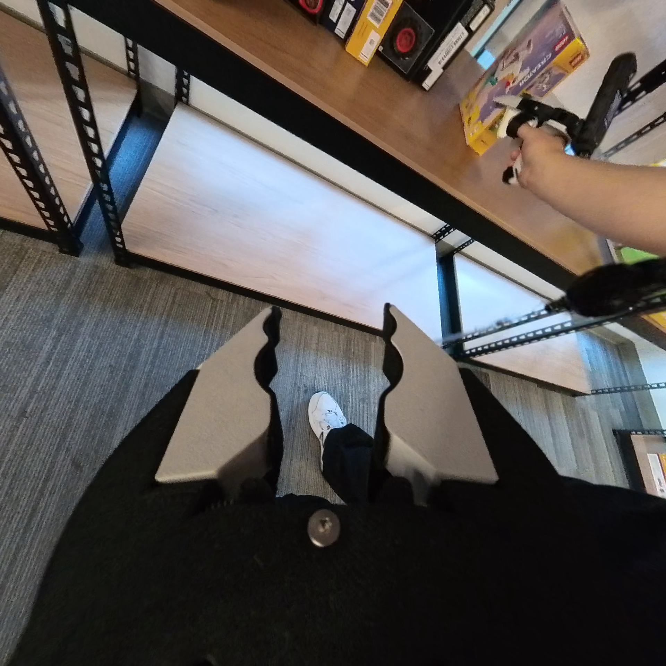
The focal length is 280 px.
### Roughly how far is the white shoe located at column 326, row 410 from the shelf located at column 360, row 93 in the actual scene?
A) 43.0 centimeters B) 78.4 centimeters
B

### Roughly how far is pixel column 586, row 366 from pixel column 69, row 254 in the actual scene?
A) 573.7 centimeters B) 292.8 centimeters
B

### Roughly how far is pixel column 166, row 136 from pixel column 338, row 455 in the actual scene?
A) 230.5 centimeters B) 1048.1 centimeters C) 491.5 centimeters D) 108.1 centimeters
D

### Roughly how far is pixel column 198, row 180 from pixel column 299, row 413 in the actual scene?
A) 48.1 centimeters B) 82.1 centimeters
B

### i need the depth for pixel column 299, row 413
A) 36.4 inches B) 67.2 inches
A

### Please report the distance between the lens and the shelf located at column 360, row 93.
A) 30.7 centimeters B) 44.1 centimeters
B

